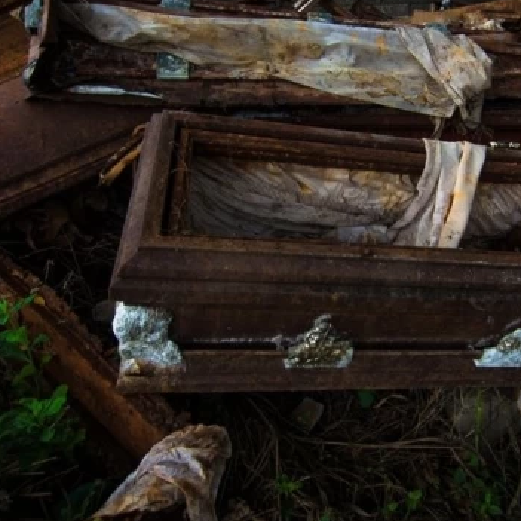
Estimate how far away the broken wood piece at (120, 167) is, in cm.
244.9
